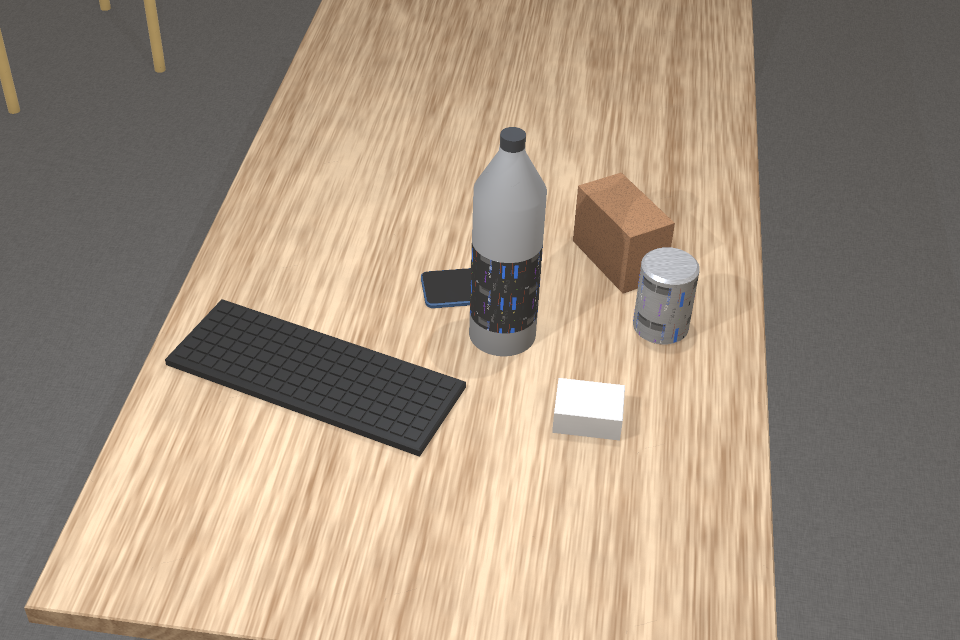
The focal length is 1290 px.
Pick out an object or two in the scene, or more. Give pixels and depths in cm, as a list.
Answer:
- can (665, 295): 162.3 cm

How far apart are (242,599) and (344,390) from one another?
31.4 centimetres

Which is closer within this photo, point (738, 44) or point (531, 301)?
point (531, 301)

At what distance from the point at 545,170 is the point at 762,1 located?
77.82 inches

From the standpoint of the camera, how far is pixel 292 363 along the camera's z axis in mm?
1612

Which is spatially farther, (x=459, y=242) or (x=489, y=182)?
(x=459, y=242)

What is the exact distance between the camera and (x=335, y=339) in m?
1.65

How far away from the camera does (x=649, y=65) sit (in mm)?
2216

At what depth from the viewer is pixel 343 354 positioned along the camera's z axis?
1632 millimetres

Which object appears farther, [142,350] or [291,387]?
[142,350]

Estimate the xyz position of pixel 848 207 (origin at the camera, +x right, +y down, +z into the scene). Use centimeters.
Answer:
(84.6, -25.8, 294.9)

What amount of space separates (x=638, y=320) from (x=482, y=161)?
0.44m

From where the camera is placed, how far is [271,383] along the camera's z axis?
1585 mm

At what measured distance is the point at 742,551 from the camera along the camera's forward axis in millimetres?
1432

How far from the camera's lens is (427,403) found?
61.67 inches

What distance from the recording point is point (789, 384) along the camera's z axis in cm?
250.7

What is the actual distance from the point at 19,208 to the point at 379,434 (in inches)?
65.04

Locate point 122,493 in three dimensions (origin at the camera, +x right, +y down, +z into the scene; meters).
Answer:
(-0.409, 0.198, 1.469)
